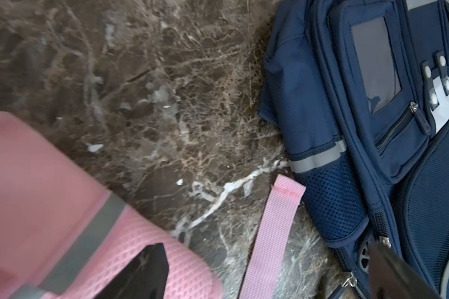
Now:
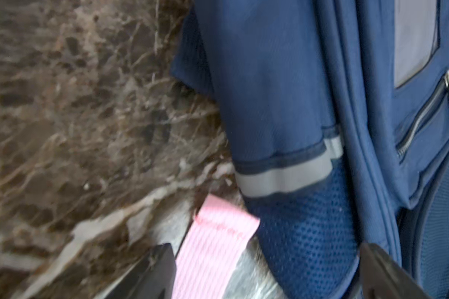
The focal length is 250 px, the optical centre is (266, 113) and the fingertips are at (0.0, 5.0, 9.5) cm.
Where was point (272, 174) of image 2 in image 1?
[310, 158]
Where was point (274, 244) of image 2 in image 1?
[314, 199]
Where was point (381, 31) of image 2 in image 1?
[355, 87]
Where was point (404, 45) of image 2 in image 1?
[377, 91]
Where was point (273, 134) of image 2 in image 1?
[309, 139]
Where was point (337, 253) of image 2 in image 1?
[351, 208]
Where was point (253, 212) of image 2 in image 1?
[302, 182]
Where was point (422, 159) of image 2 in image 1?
[400, 157]
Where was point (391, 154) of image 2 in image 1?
[373, 149]
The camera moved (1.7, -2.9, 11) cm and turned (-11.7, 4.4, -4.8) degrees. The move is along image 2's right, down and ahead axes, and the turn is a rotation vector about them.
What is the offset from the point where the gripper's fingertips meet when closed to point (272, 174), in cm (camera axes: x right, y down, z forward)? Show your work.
In image 1: (310, 158)
Lens distortion: small
Without the rotation = (310, 158) rotated by (11.7, -4.4, 4.8) degrees = (288, 109)
Disparity in y = 109 − 174 = -65 px
Pixels from centre = 109 − 113 = -4 px
Depth = (focal length × move down − pixels from centre × move ahead) / disparity = (250 × (-2.9) − (-4) × 11) / (-65) = (-725 − (-44)) / (-65) = -681 / (-65) = 10.5 cm
Right of the camera ≈ 0.3 cm
Down from the camera ≈ 2.4 cm
From the fingertips = (right, down, depth) − fingertips = (0.3, 2.4, 10.5) − (0.0, 5.0, 9.5) = (0.3, -2.6, 1.0) cm
If I closed now, would that point be between the fingertips? no
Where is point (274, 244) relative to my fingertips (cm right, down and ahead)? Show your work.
In image 1: (314, 199)
Lens distortion: small
Without the rotation = (314, 199) rotated by (11.7, -4.4, 4.8) degrees = (288, 147)
Disparity in y = 147 − 244 = -97 px
Pixels from centre = 147 − 113 = 34 px
Depth = (focal length × move down − pixels from centre × move ahead) / disparity = (250 × (-2.9) − 34 × 11) / (-97) = (-725 − 374) / (-97) = -1099 / (-97) = 11.3 cm
Right of the camera ≈ 0.4 cm
Down from the camera ≈ 5.5 cm
From the fingertips = (right, down, depth) − fingertips = (0.4, 5.5, 11.3) − (0.0, 5.0, 9.5) = (0.4, 0.5, 1.8) cm
If I closed now, would that point be between the fingertips? maybe
